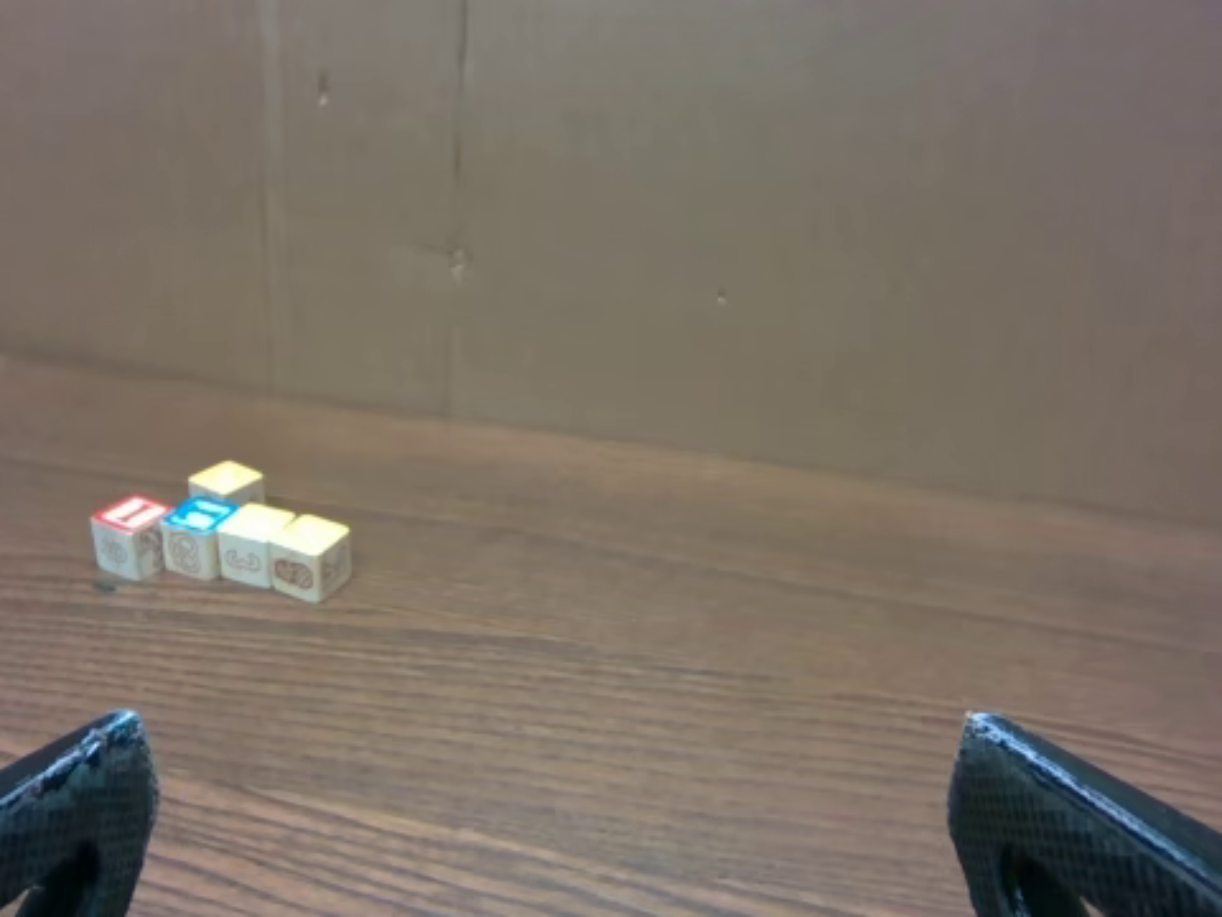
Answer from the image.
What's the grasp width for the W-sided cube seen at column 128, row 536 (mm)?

approx. 34 millimeters

